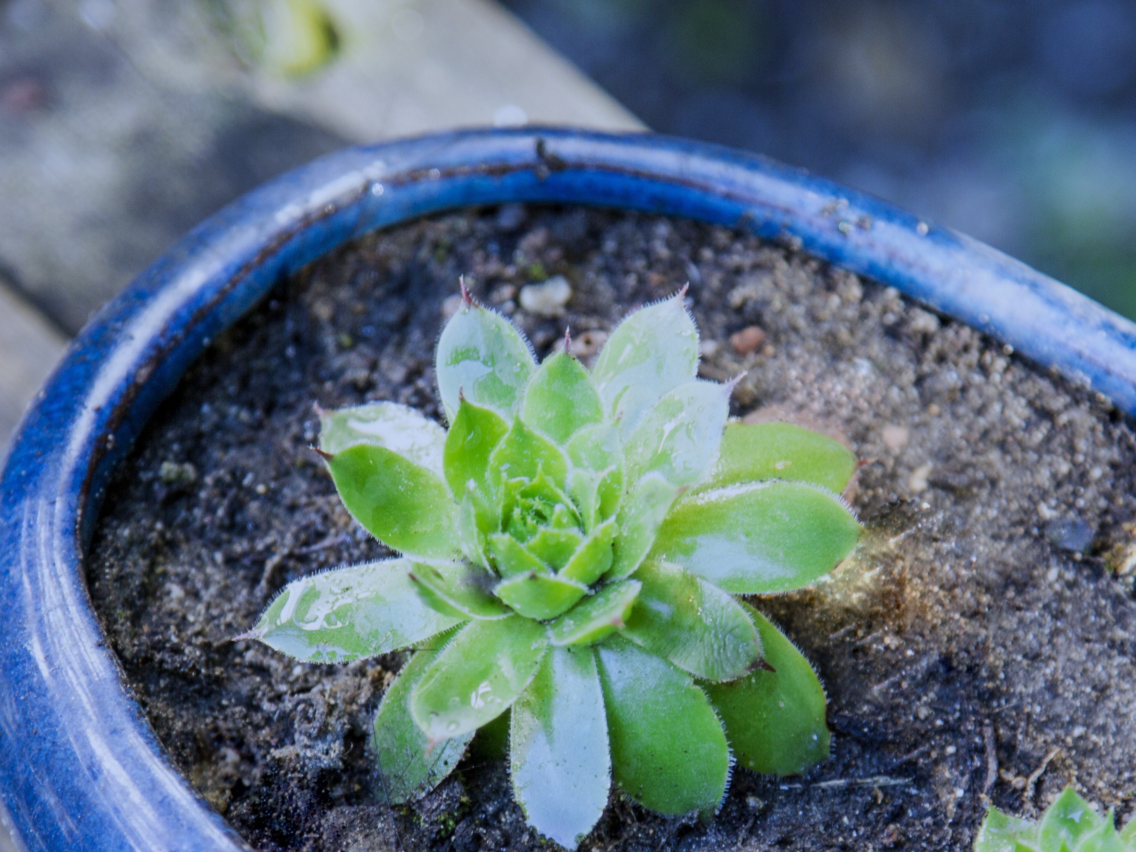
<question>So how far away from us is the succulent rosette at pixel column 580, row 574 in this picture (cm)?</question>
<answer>31.7 cm.</answer>
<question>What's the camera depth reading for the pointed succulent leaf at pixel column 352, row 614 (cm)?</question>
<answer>32.3 cm.</answer>
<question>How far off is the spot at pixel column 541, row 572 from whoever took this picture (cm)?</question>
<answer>31.7 cm.</answer>
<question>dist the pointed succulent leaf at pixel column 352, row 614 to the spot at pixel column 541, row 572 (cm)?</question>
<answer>2.6 cm.</answer>
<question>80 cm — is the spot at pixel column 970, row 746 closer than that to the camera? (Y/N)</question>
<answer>Y.</answer>
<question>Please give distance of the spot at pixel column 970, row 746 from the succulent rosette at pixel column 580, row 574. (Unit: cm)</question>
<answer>6.5 cm.</answer>
